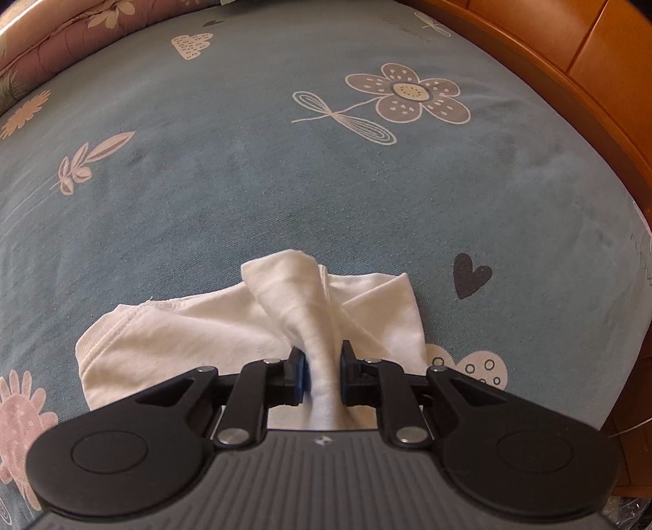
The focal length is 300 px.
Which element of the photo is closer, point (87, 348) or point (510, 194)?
point (87, 348)

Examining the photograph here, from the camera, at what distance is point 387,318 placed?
197 mm

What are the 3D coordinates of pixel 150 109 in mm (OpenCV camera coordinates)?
(-211, -204, 288)

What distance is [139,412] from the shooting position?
0.206ft

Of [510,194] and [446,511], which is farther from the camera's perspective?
[510,194]

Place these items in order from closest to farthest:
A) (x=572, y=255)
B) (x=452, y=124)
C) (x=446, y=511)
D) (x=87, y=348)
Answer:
1. (x=446, y=511)
2. (x=87, y=348)
3. (x=572, y=255)
4. (x=452, y=124)

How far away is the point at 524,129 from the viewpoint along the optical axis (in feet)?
1.039

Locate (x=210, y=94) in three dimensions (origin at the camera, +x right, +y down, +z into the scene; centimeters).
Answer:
(-13.5, -21.6, 29.9)

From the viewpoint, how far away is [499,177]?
0.272 m

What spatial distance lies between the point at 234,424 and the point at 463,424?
0.183 ft

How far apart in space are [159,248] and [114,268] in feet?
0.151

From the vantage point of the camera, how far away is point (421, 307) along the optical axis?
214 millimetres

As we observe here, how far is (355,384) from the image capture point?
0.099 metres

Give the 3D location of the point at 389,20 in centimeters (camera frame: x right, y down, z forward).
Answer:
(13.4, -51.2, 43.8)

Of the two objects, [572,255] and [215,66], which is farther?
[215,66]

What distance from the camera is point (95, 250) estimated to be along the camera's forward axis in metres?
0.215

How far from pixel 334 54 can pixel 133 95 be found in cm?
29.0

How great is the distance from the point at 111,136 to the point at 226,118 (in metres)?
0.149

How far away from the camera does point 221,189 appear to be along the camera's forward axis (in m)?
0.243

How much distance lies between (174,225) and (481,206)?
0.899 ft

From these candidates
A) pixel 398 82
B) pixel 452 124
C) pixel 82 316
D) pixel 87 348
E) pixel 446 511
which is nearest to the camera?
pixel 446 511

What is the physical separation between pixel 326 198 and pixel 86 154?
29.5cm

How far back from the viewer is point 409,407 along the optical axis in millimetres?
73
